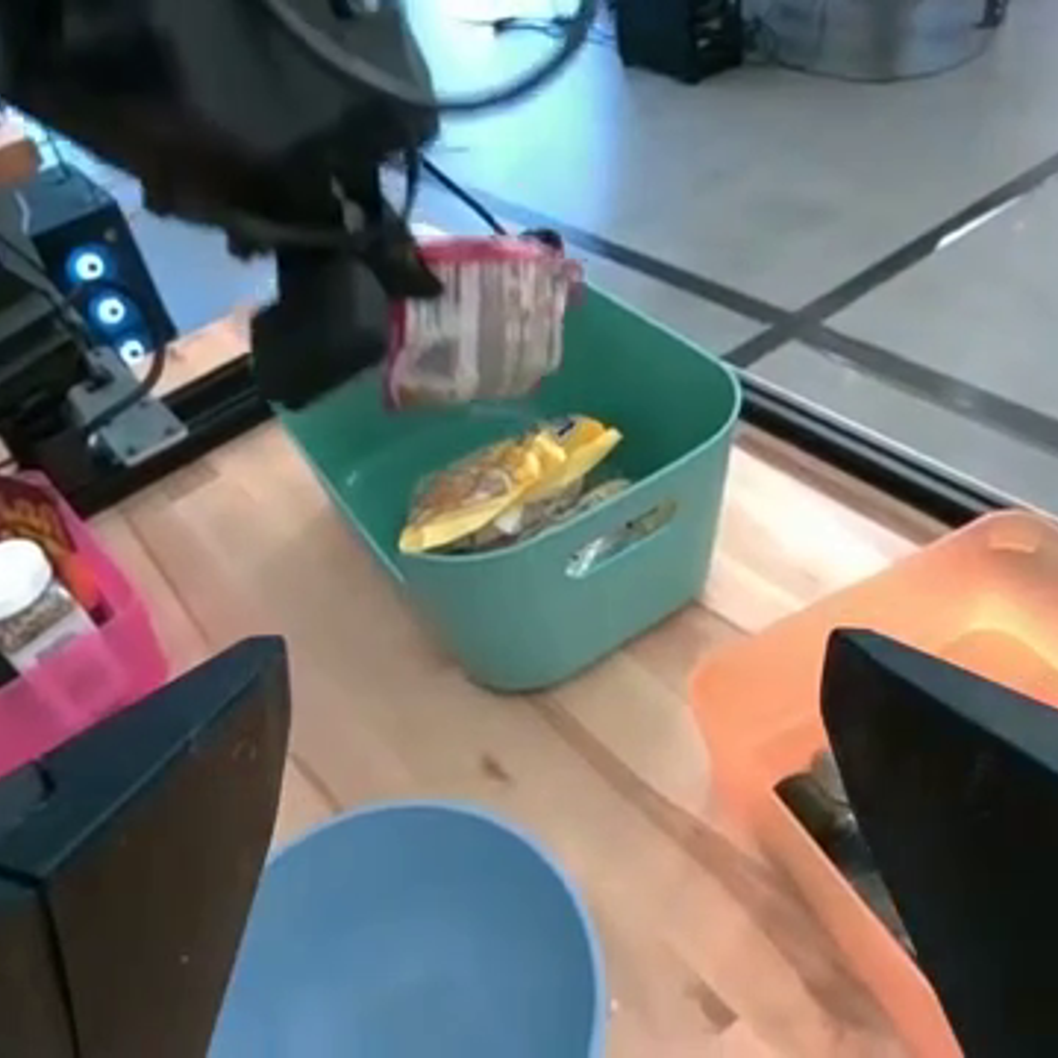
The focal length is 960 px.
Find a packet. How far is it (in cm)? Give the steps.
Location: (480, 318)
Endpoints: (483, 236), (483, 398)
Span in pixels = 398 - 236 = 162 px
Physical span ≈ 7.9 cm
Depth = focal length × physical span / span in pixels = 960 × 7.9 / 162 = 46.8 cm
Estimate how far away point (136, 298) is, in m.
2.365
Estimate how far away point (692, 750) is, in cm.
45.1
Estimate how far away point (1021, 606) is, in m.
0.452
